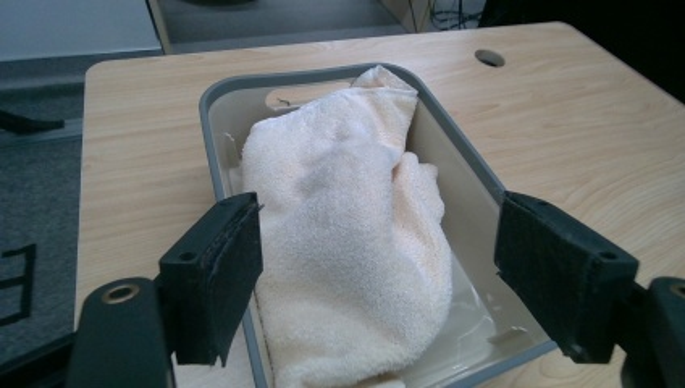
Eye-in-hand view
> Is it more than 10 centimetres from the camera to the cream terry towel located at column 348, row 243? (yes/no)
Yes
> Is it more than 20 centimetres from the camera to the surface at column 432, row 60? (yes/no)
Yes
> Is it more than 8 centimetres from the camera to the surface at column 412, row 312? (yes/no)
Yes
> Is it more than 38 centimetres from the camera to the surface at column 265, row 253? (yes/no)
No
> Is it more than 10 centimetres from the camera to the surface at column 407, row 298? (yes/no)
Yes
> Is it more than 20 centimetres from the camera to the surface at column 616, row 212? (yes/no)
Yes
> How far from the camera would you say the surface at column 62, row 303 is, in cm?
81.2 centimetres
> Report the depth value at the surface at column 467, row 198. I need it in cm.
28.4 centimetres
